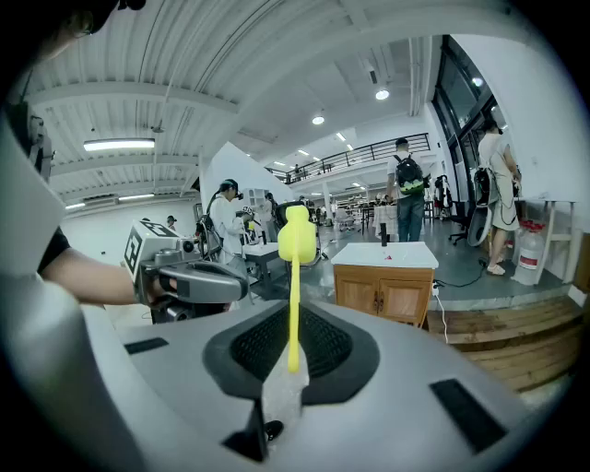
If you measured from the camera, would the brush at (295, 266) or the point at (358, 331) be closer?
point at (358, 331)
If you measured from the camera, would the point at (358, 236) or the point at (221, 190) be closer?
point at (221, 190)
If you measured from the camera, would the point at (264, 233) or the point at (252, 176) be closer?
point at (264, 233)
